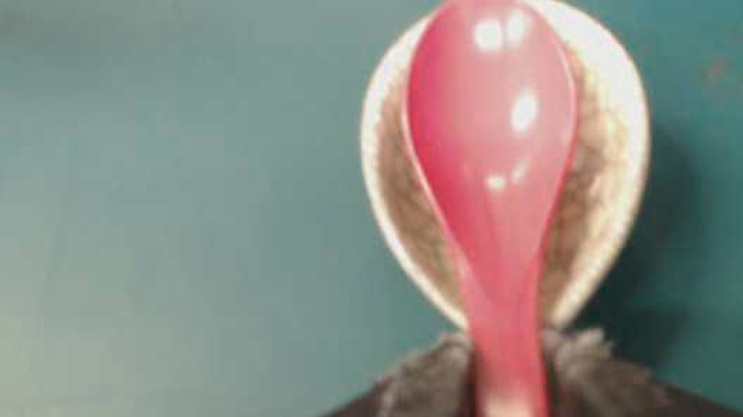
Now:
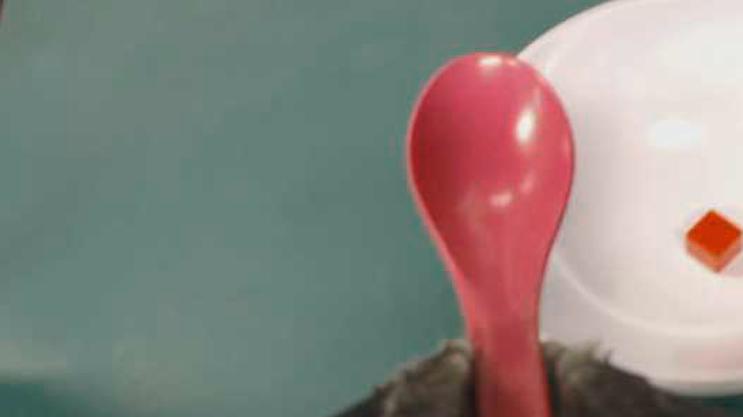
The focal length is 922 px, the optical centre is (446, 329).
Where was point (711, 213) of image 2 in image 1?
out of view
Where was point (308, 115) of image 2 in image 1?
out of view
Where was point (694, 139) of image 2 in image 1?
out of view
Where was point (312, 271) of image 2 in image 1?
out of view
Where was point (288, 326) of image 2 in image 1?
out of view
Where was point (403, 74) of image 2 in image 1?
out of view
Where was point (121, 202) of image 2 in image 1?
out of view
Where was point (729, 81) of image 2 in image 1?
out of view
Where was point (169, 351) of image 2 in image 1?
out of view
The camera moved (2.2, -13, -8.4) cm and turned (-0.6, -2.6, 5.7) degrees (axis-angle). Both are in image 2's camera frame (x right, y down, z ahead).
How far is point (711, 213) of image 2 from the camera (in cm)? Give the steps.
Match in image 1: out of view, so can't triangulate
Depth by eye ≈ 32.9 cm
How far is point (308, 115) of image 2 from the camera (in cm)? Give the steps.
Match in image 1: out of view, so can't triangulate
Depth by eye ≈ 42.3 cm
